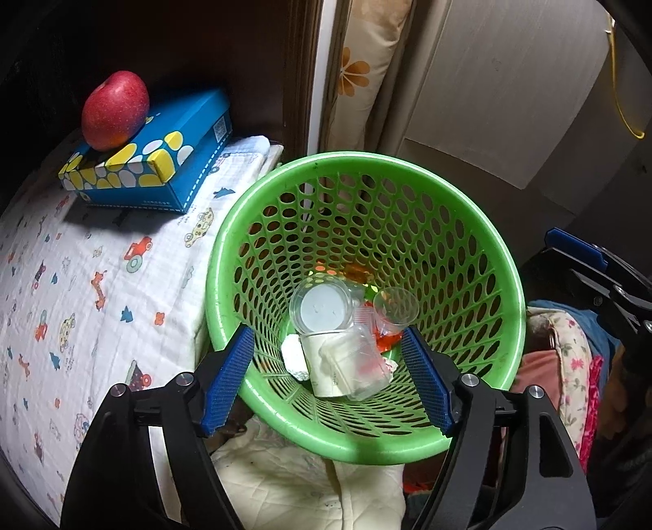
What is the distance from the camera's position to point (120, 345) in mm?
166

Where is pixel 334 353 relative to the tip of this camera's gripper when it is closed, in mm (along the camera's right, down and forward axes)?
(9, 76, 166)

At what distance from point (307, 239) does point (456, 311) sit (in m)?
0.202

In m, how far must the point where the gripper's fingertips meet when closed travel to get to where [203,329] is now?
0.122

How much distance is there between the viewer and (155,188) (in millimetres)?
203

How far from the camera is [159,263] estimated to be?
8.27 inches

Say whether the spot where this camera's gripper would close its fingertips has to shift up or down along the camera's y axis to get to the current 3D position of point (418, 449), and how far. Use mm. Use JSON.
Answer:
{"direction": "down", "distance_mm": 78}

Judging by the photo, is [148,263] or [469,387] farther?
[148,263]

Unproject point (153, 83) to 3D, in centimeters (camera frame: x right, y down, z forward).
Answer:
(-25.8, -26.4, 22.8)

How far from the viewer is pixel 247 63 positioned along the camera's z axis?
21.8 centimetres

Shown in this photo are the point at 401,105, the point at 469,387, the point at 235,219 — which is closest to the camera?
the point at 469,387

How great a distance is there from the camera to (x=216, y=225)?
22.8 cm

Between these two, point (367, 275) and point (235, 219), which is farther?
point (367, 275)

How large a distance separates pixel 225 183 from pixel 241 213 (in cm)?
10.8

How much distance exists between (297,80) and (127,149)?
0.216 m

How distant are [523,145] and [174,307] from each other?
2.270ft

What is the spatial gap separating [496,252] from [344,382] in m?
0.227

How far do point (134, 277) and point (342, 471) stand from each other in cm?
38.0

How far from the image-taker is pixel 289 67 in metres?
0.227

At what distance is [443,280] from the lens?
29.1 centimetres

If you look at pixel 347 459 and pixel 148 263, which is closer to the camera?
pixel 347 459

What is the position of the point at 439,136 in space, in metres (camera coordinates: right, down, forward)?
(0.248, -0.284, 0.470)

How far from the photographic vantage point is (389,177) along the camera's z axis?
251mm

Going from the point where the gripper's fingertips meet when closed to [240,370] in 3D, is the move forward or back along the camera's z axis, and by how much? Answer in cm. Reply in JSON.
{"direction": "back", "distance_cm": 3.3}

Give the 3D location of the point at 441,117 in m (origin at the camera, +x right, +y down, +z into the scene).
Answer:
(0.241, -0.310, 0.428)

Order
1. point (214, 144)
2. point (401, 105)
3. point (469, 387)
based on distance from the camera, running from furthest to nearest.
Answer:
1. point (401, 105)
2. point (214, 144)
3. point (469, 387)

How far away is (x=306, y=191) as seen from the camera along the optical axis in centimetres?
25.7
